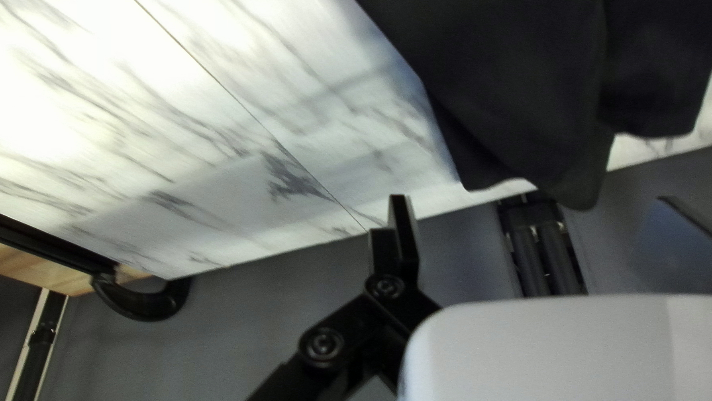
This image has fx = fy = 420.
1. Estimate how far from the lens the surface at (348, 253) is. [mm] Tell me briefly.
Roughly 454 mm from the viewpoint.
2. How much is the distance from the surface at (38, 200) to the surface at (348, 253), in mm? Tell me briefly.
roughly 289 mm
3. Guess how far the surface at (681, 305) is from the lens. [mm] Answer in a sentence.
It's roughly 79 mm from the lens.
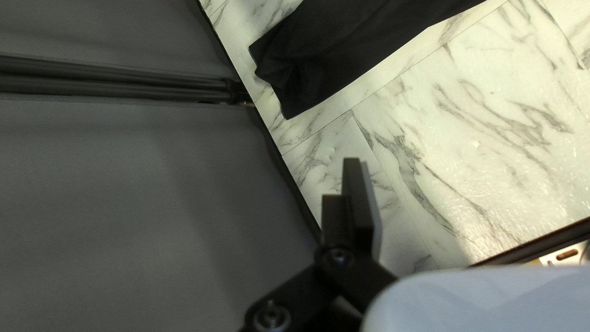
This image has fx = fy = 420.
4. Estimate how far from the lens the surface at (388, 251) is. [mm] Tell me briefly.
Roughly 696 mm from the viewpoint.
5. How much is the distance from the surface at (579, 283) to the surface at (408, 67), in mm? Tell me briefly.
roughly 621 mm
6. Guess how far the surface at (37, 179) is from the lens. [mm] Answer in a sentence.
It's roughly 449 mm from the lens.
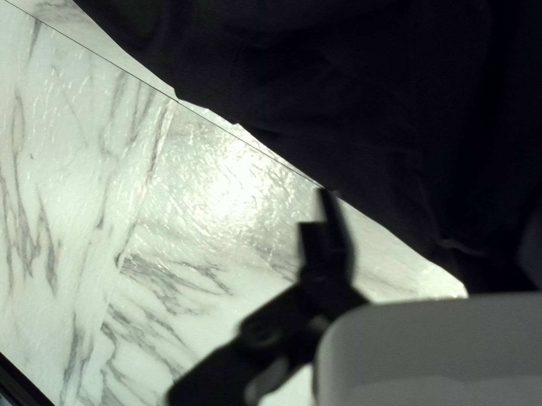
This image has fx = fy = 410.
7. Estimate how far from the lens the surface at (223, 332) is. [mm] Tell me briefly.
Roughly 268 mm from the viewpoint.
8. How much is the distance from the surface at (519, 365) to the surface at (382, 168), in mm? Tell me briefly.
roughly 133 mm
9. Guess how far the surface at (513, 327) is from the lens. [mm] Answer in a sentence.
It's roughly 71 mm from the lens.
